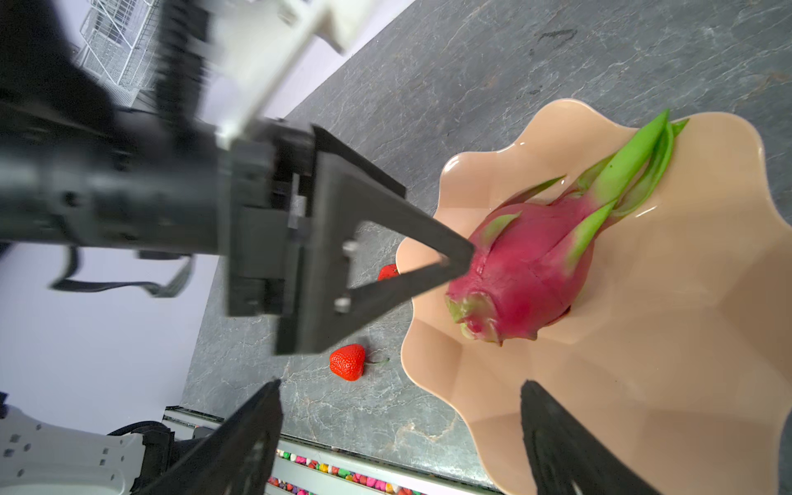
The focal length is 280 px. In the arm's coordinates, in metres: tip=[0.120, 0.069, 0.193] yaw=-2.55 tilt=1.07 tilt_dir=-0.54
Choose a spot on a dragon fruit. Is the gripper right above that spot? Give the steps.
Dragon fruit: pixel (515, 293)
Where the gripper would land: (535, 386)
Offset right in the picture ≈ 0.019 m (measured in the arm's xy plane; from this camera angle, the point appears left of the landing spot)
Offset up in the picture ≈ 0.052 m
Picture right, in the arm's axes = (cos(yaw), sin(yaw)) = (cos(-2.55), sin(-2.55)) = (-0.830, -0.558)
Picture up, in the arm's axes = (-sin(yaw), cos(yaw)) = (0.558, -0.830)
Move = offset right × picture right + offset up × picture up = 0.019 × (-0.830, -0.558) + 0.052 × (0.558, -0.830) = (0.013, -0.054) m
Target = tip + move = (0.120, 0.069) + (0.013, -0.054) = (0.133, 0.015) m
Length of the move = √(0.013² + (-0.054)²) = 0.056 m
Lined up (within 0.02 m)? 0.056 ≥ 0.02, so no
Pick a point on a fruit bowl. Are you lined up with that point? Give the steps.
Fruit bowl: pixel (664, 361)
Where the gripper would land: (535, 386)
Offset right in the picture ≈ 0.082 m
Offset up in the picture ≈ 0.013 m
Picture right, in the arm's axes = (cos(yaw), sin(yaw)) = (cos(-2.55), sin(-2.55)) = (-0.830, -0.558)
Picture up, in the arm's axes = (-sin(yaw), cos(yaw)) = (0.558, -0.830)
Move = offset right × picture right + offset up × picture up = 0.082 × (-0.830, -0.558) + 0.013 × (0.558, -0.830) = (-0.061, -0.057) m
Target = tip + move = (0.120, 0.069) + (-0.061, -0.057) = (0.059, 0.012) m
Length of the move = √((-0.061)² + (-0.057)²) = 0.083 m
Lined up (within 0.02 m)? 0.083 ≥ 0.02, so no
